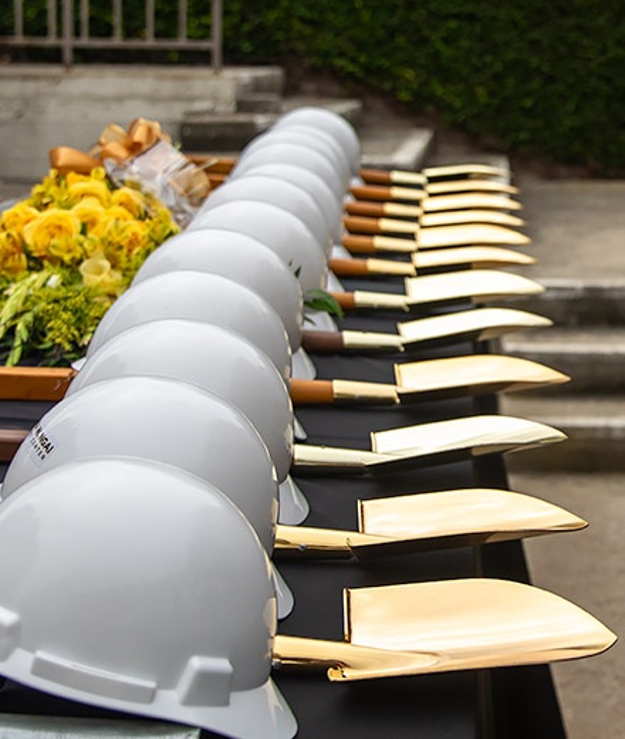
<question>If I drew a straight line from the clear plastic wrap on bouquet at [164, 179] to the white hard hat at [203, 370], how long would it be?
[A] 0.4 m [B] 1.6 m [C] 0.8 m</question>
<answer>B</answer>
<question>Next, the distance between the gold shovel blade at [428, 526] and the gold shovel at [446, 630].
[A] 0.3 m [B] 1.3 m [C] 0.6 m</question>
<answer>A</answer>
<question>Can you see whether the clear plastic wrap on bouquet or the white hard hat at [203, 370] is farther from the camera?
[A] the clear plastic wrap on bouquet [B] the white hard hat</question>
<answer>A</answer>
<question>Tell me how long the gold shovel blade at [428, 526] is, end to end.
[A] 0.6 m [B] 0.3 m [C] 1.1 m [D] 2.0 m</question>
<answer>B</answer>
